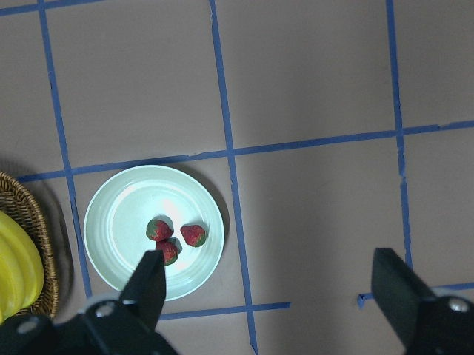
How far in front of the tool tip does the plate near <144, 192> sit along the gripper's axis, ignoring sideways offset? -> roughly 32.8 centimetres
how far is the hand from the strawberry near <195, 236> at the finger tips -> roughly 32.8 centimetres
The plate near <144, 192>, left or right of the fingertips, and how much? -> left by 16.0 centimetres
